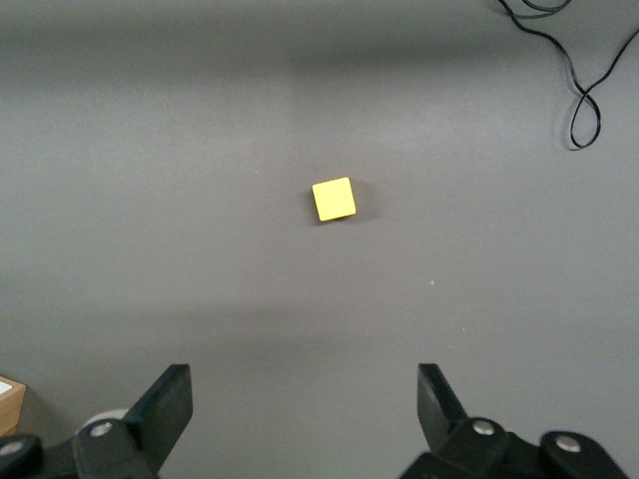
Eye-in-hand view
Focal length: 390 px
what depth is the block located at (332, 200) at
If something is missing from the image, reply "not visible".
approx. 0.52 m
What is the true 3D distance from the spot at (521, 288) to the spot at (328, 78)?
approx. 0.41 m
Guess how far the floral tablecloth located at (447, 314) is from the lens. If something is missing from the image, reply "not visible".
not visible
